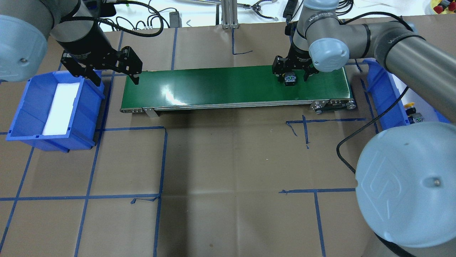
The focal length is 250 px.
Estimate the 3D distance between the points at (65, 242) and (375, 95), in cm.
111.8
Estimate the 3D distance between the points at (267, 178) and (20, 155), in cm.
86.9
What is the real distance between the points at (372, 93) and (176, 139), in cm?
71.5
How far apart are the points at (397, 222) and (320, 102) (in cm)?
65.4
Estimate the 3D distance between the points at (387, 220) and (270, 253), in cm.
53.3
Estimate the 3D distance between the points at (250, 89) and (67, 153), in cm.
67.7
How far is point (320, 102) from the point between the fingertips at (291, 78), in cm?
12.6
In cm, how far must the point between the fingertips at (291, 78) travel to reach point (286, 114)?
12.8
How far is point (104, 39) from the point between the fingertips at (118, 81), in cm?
14.2
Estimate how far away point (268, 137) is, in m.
0.857
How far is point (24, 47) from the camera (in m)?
0.280
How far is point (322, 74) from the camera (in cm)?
86.8
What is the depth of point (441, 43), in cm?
98.8
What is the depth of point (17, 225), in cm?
78.0
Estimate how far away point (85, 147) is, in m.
0.864
